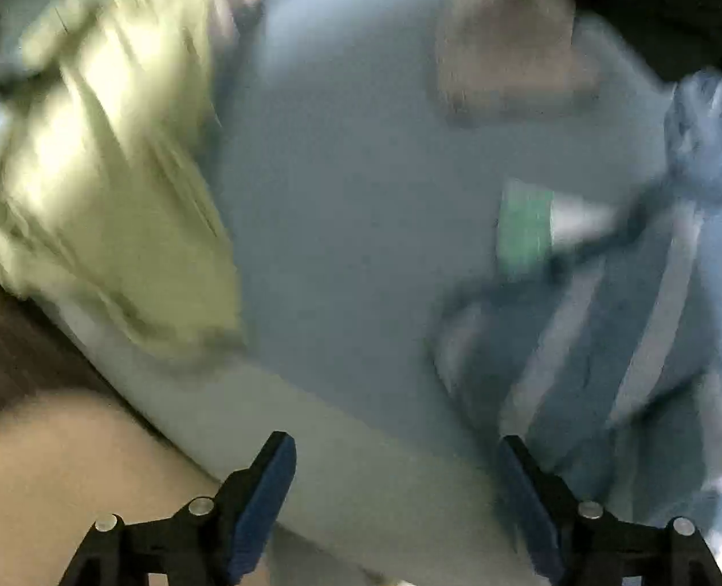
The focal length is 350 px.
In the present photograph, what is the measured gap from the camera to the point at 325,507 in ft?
0.539

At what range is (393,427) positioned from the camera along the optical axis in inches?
6.42

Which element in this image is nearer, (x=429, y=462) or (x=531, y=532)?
(x=531, y=532)

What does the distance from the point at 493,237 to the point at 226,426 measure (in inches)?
6.88

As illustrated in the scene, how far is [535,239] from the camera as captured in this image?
0.497 feet

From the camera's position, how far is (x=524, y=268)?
15.2 centimetres

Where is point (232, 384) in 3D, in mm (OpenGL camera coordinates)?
(-74, -50, -187)

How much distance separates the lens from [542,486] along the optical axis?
7.4cm

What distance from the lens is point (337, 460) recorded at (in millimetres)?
167

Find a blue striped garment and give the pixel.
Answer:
(675, 299)

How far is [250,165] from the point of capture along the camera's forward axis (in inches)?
7.43

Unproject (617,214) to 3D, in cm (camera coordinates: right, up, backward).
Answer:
(12.6, 4.4, -14.1)

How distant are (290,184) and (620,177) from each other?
0.573ft

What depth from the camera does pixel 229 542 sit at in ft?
0.196

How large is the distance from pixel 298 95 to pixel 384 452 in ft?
0.667

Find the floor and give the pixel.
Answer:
[46,493]

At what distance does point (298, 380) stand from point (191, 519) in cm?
11.2

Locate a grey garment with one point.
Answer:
[510,52]
